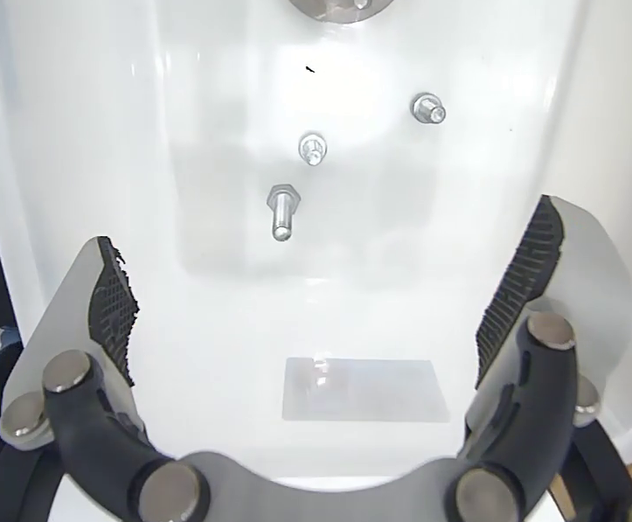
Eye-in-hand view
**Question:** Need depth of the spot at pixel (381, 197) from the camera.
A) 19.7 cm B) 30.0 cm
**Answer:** A

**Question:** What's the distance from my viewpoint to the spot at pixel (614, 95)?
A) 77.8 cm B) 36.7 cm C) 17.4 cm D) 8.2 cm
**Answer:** C

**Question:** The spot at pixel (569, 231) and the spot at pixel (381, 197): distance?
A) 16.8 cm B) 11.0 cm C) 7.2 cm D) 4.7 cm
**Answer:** B

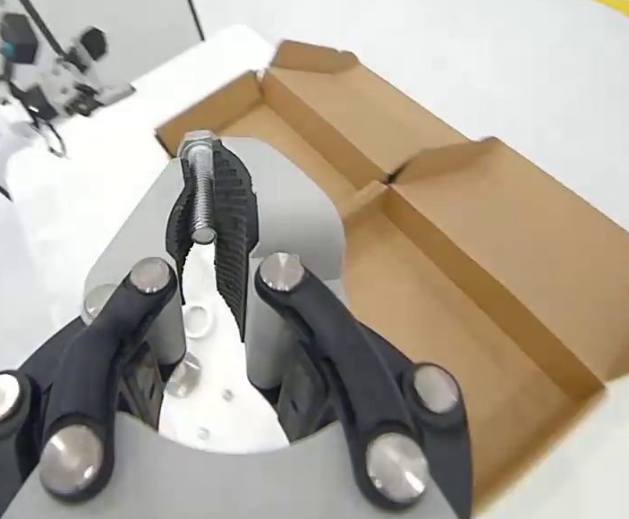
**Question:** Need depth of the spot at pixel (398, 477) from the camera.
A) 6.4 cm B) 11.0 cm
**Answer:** A

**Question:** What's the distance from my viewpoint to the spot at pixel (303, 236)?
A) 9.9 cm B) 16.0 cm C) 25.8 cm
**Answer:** A

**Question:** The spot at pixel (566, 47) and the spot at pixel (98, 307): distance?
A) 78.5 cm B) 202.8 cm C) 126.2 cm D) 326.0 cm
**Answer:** B

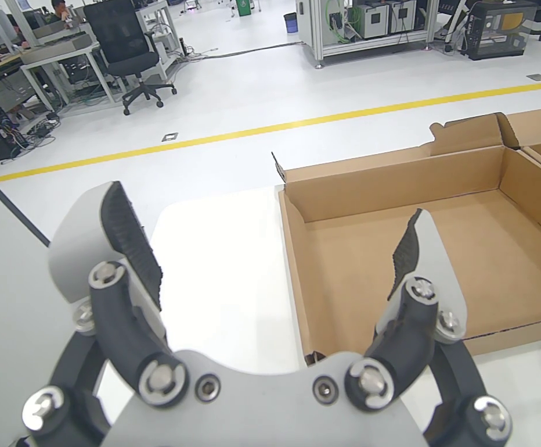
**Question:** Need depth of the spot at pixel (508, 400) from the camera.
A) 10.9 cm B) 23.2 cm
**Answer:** B

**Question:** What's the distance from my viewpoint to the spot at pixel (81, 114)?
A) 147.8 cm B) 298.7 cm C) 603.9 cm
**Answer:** B

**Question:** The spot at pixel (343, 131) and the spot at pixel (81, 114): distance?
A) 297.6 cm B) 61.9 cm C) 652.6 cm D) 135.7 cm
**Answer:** A

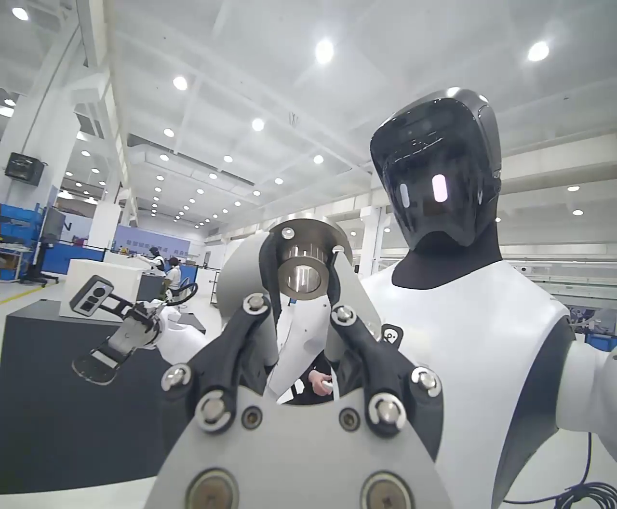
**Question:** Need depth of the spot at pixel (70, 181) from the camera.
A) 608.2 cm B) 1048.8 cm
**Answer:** A

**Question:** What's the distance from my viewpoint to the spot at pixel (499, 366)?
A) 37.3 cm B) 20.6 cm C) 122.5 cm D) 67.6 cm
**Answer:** B

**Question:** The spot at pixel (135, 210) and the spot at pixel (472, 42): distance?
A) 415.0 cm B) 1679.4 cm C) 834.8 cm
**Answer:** C

